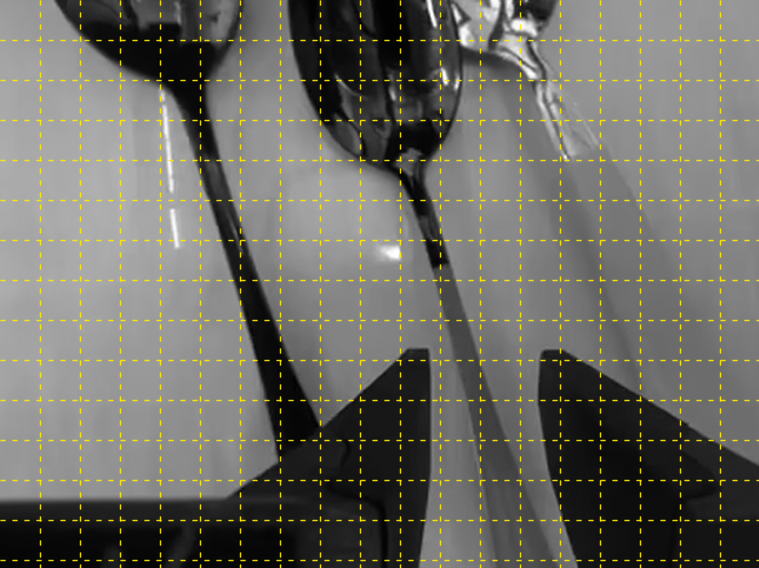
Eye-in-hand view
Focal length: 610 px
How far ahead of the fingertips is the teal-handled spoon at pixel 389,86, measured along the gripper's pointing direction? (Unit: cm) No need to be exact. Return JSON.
{"value_cm": 2}
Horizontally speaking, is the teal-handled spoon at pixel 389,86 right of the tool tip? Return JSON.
{"value": false}
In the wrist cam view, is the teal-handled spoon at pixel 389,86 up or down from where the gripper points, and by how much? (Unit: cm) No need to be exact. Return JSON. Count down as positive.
{"down_cm": -5}
